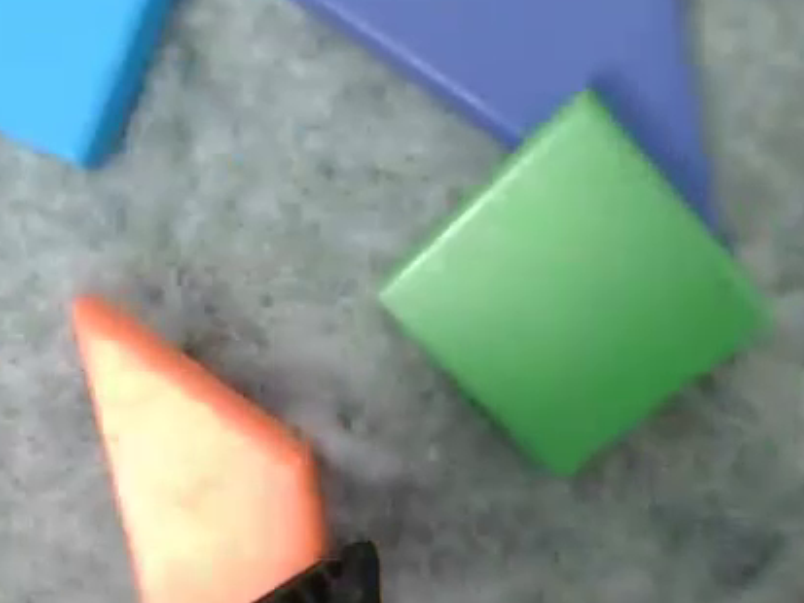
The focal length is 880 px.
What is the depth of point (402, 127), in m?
0.12
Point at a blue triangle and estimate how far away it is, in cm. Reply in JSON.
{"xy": [37, 49], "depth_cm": 10.9}
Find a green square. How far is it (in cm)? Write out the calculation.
Location: (575, 296)
Edge pixels: (463, 388), (683, 202)
Span in the image = √((683 − 463)² + (388 − 202)²) = 288 px
Real span ≈ 3.5 cm
Depth = focal length × real span ÷ span in the image = 880 × 3.5 ÷ 288 = 10.7 cm
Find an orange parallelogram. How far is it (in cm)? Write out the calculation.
Location: (217, 483)
Edge pixels: (113, 480), (295, 436)
Span in the image = √((295 − 113)² + (480 − 436)²) = 187 px
Real span ≈ 2.5 cm
Depth = focal length × real span ÷ span in the image = 880 × 2.5 ÷ 187 = 11.8 cm
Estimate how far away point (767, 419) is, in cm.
12.5
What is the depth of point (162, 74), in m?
0.12
